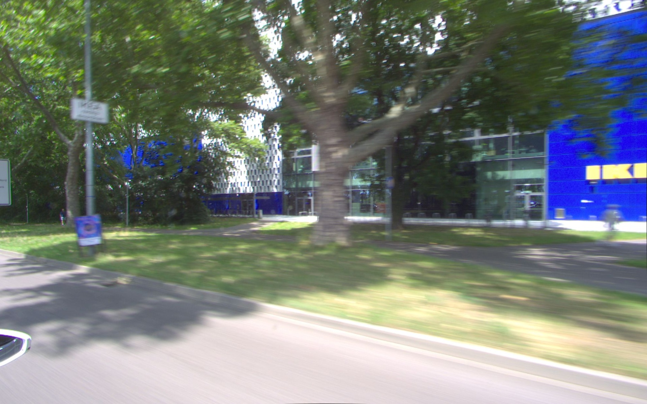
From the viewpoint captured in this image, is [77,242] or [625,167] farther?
[625,167]

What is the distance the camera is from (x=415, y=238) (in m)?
17.2

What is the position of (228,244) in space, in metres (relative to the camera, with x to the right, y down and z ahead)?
(-3.38, 1.25, 11.79)

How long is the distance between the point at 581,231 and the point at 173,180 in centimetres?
3104

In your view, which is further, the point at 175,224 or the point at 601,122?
the point at 175,224

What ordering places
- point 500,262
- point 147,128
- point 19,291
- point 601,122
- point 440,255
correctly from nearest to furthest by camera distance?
point 19,291, point 500,262, point 440,255, point 601,122, point 147,128

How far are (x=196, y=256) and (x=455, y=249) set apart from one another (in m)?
9.42

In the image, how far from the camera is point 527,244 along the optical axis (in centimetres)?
1449

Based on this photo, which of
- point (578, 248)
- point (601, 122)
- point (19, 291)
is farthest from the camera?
point (578, 248)

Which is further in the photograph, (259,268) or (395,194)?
(395,194)

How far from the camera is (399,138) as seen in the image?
2598 centimetres

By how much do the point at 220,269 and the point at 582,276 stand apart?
8.14 m

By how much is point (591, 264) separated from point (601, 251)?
4276mm

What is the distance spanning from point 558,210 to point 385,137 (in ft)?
81.4

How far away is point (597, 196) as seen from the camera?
25687mm

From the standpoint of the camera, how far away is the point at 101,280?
7.34 m

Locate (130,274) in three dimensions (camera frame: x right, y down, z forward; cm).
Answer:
(-437, 144, 745)

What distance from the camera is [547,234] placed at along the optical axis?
727 inches

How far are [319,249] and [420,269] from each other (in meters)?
3.24

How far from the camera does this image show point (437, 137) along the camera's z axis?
68.9ft

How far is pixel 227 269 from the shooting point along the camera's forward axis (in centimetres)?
728

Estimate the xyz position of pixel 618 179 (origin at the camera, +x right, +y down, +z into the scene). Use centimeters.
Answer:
(2224, -209, 2498)

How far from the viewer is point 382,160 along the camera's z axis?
2522cm
